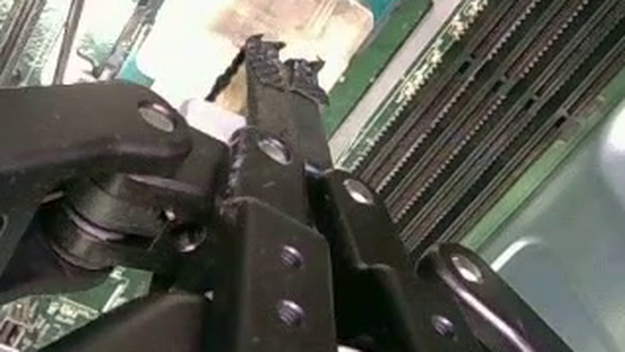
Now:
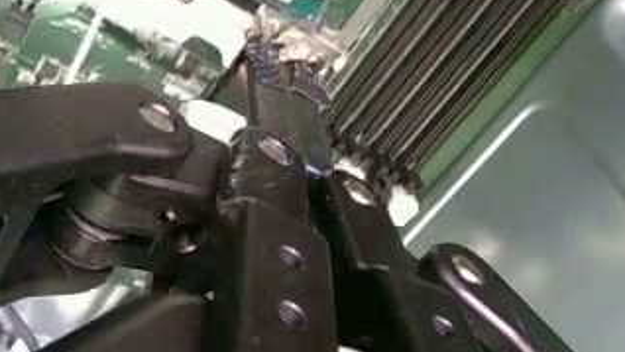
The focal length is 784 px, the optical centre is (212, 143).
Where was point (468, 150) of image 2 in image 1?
hidden
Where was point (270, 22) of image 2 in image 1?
hidden
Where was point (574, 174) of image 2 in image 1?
[569, 333]
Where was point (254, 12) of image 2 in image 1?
hidden
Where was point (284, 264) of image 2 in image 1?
on the gripper
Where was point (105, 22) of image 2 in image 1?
hidden
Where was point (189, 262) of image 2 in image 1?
on the gripper
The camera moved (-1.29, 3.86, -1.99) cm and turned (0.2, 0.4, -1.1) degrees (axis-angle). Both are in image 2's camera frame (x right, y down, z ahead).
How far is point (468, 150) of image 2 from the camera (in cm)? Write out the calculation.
Same point in image 1: hidden, so can't triangulate
Estimated depth ≈ 24.0 cm
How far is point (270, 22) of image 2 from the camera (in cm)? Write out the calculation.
Same point in image 1: hidden, so can't triangulate
Estimated depth ≈ 21.8 cm
